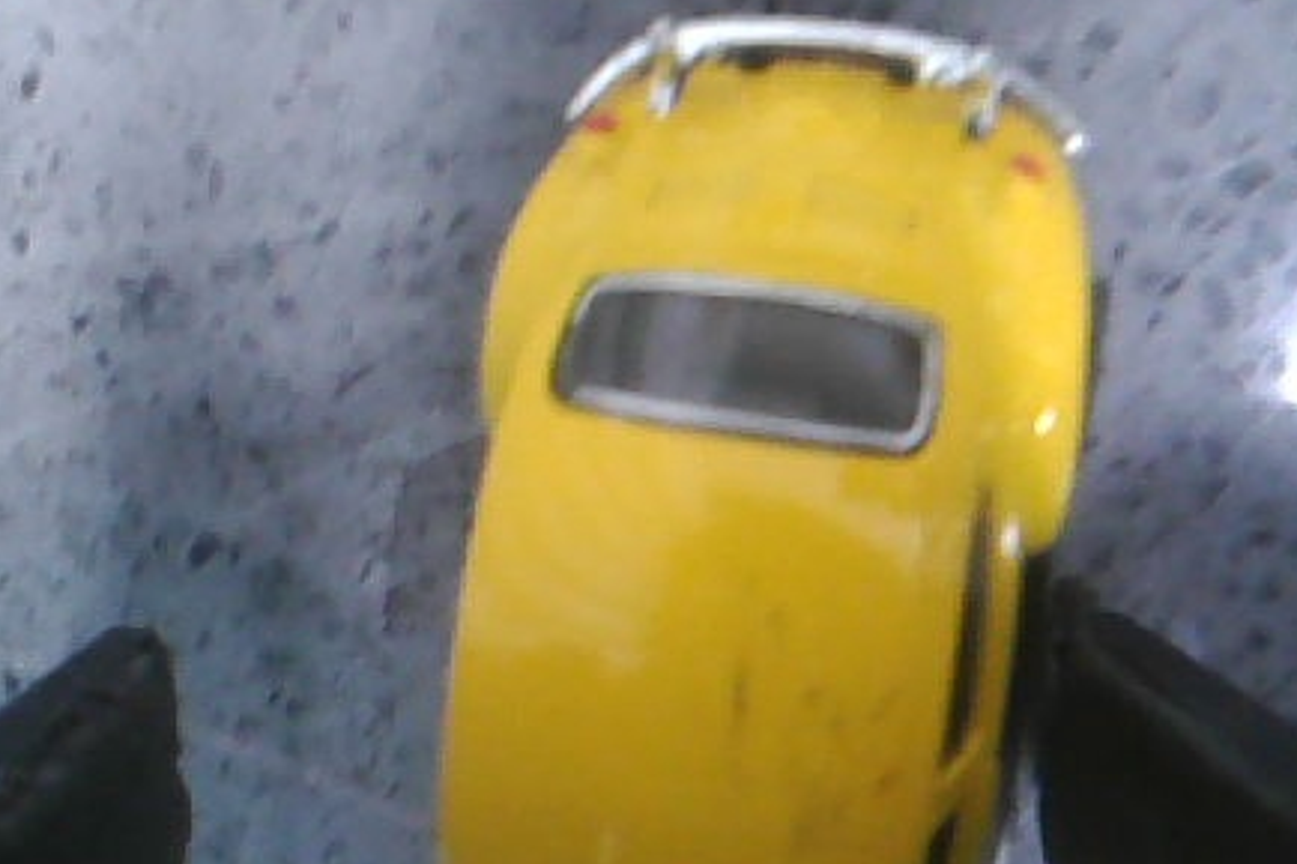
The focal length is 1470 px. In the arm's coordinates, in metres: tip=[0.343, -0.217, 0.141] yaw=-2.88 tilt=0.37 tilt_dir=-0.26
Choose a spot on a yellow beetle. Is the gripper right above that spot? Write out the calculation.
Yellow beetle: at (787, 333)
Going straight down, the gripper lands at: (594, 798)
Gap right in the image ≈ 0.015 m
Gap up in the image ≈ 0.041 m
Image right, in the arm's axes = (cos(yaw), sin(yaw)) = (cos(-2.88), sin(-2.88)) = (-0.966, -0.259)
Image up, in the arm's axes = (-sin(yaw), cos(yaw)) = (0.259, -0.966)
Move = gap right * image right + gap up * image up = 0.015 * (-0.966, -0.259) + 0.041 * (0.259, -0.966) = (-0.004, -0.043) m
New position = tip + move = (0.343, -0.217) + (-0.004, -0.043) = (0.339, -0.260) m
Distance to move = sqrt((-0.004)^2 + (-0.043)^2) = 0.043 m
Lined up (within 0.02 m)? 0.043 >= 0.02, so no
